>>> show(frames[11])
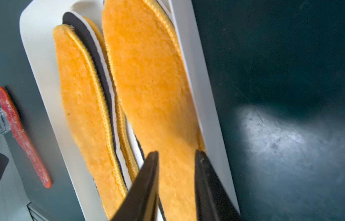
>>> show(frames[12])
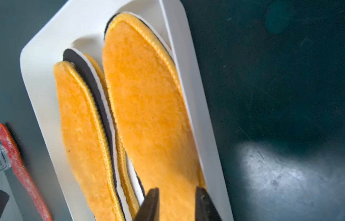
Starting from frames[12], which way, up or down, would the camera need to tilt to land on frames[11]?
down
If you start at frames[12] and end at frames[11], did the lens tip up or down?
down
